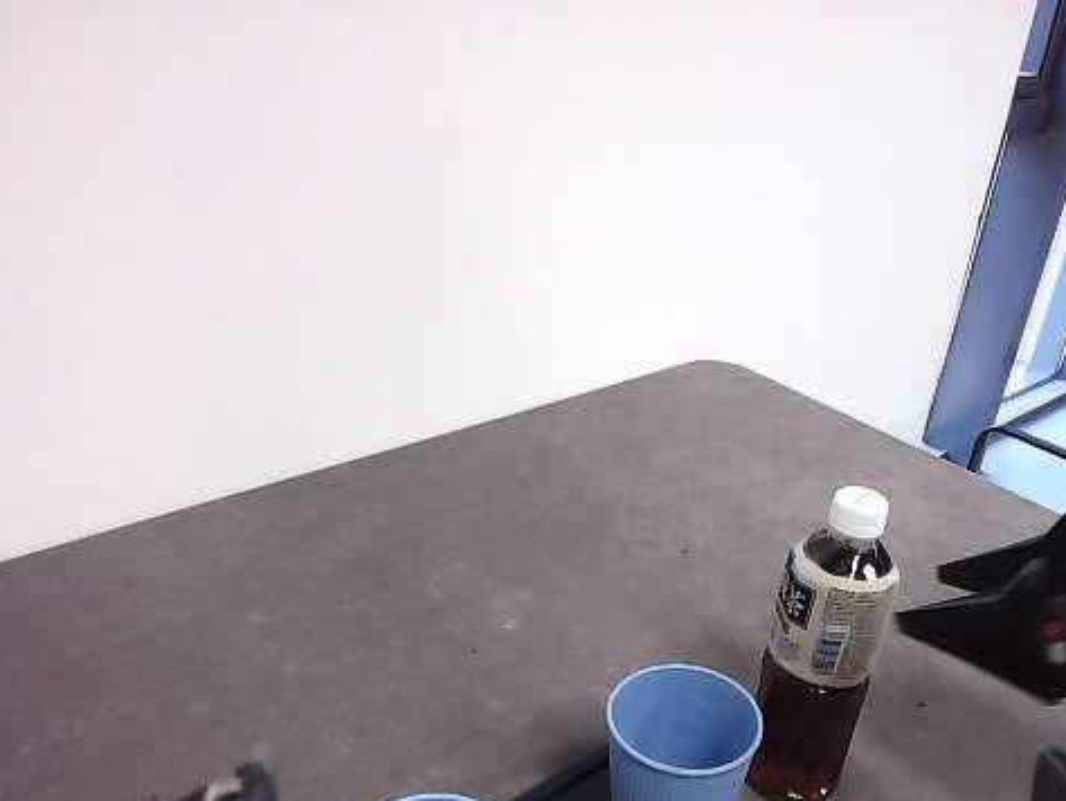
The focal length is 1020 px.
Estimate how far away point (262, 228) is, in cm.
78.4
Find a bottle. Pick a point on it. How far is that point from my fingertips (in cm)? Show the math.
Where the fingertips would meet: at (666, 786), depth ≈ 12.3 cm
Bottle: at (837, 583), depth ≈ 55.2 cm
Ahead = object depth - fingertip depth = 55.2 - 12.3 = 42.9 cm
Right of the fingertips ≈ 9.6 cm
Down from the fingertips ≈ -0.7 cm
Total distance = sqrt(ahead^2 + right^2 + down^2) = sqrt(42.9^2 + 9.6^2 + (-0.7)^2) = 44.0 cm
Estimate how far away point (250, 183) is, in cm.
76.2
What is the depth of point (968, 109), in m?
1.435
